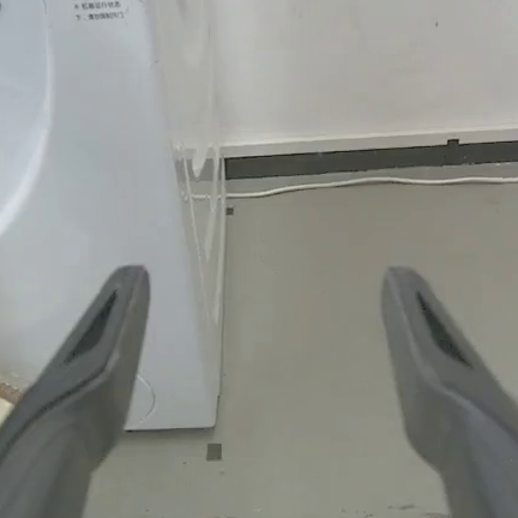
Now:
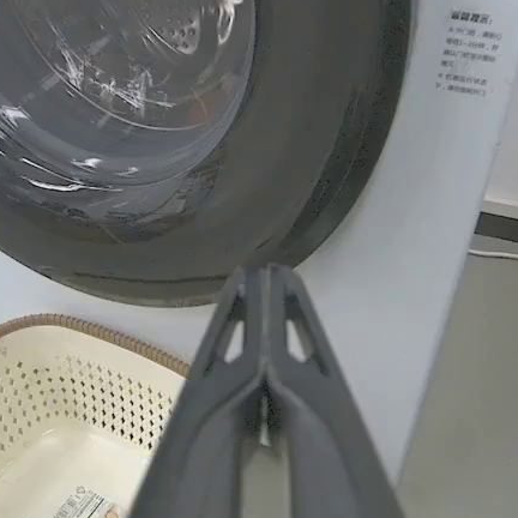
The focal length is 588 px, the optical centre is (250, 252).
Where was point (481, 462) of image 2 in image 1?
[293, 376]
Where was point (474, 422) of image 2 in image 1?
[281, 343]
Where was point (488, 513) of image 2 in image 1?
[307, 418]
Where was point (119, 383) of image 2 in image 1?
out of view
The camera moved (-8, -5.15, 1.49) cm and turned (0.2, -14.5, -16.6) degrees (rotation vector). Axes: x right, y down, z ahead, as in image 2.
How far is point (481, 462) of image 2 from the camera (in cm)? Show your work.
In image 1: (293, 376)
Lens distortion: small
With the camera's turn undone = (293, 376) rotated by (-0.2, 14.5, 16.6) degrees = (406, 413)
Shift in x = 406 − 481 = -75 px
Pixels from centre = 406 − 250 = 156 px
Depth = (focal length × move right − pixels from centre × move ahead) ÷ shift = (588 × (-8) − 156 × 1.49) ÷ (-75) = (-4704 − 232.44) ÷ (-75) = -4936.44 ÷ (-75) = 65.8 cm
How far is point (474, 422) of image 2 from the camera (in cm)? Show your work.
In image 1: (281, 343)
Lens distortion: small
With the camera's turn undone = (281, 343) rotated by (-0.2, 14.5, 16.6) degrees = (404, 376)
Shift in x = 404 − 474 = -70 px
Pixels from centre = 404 − 250 = 154 px
Depth = (focal length × move right − pixels from centre × move ahead) ÷ shift = (588 × (-8) − 154 × 1.49) ÷ (-70) = (-4704 − 229.46) ÷ (-70) = -4933.46 ÷ (-70) = 70.5 cm
